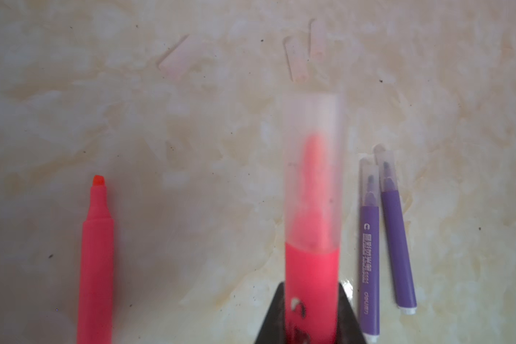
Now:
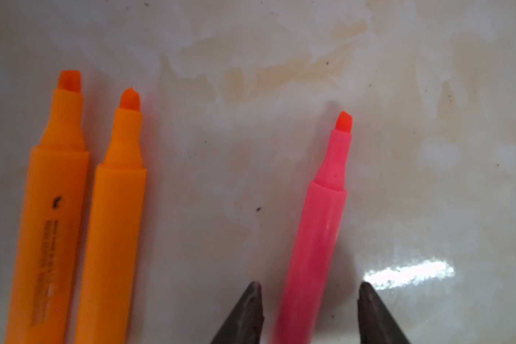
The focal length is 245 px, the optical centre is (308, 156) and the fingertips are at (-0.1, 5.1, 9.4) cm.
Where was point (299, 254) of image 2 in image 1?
[84, 269]
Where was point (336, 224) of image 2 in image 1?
[108, 239]
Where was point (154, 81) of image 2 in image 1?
out of view
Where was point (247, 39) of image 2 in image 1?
[19, 154]
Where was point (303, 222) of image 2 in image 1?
[83, 247]
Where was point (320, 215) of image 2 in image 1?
[92, 238]
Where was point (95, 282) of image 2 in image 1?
out of view
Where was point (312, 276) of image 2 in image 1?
[99, 283]
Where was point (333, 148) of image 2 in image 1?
[93, 197]
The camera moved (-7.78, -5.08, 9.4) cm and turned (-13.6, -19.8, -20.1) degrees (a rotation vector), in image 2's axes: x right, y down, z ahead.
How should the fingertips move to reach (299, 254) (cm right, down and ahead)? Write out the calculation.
Same point in image 1: (84, 269)
Lens distortion: small
Without the rotation = (84, 269) rotated by (13.6, 19.8, 20.1) degrees = (201, 140)
Parallax in y = 140 - 254 = -114 px
Pixels from centre = 140 - 156 = -16 px
Depth = (focal length × move down - pixels from centre × move ahead) / parallax = (245 × (-5.08) - (-16) × 9.4) / (-114) = (-1244.6 - (-150.4)) / (-114) = -1094.2 / (-114) = 9.6 cm
Right of the camera ≈ -0.3 cm
Down from the camera ≈ 3.6 cm
From the fingertips = (right, down, depth) - fingertips = (-0.3, 3.6, 9.6) - (-0.1, 5.1, 9.4) = (-0.2, -1.5, 0.2) cm
Between the fingers? maybe
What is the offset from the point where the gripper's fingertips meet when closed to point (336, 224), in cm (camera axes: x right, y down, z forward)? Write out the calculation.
Same point in image 1: (108, 239)
Lens distortion: small
Without the rotation = (108, 239) rotated by (13.6, 19.8, 20.1) degrees = (220, 124)
Parallax in x = 220 - 336 = -116 px
Pixels from centre = 220 - 308 = -88 px
Depth = (focal length × move right - pixels from centre × move ahead) / parallax = (245 × (-7.78) - (-88) × 9.4) / (-116) = (-1906.1 - (-827.2)) / (-116) = -1078.9 / (-116) = 9.3 cm
Right of the camera ≈ 1.1 cm
Down from the camera ≈ 2.4 cm
From the fingertips = (right, down, depth) - fingertips = (1.1, 2.4, 9.3) - (-0.1, 5.1, 9.4) = (1.2, -2.7, -0.1) cm
Between the fingers? no
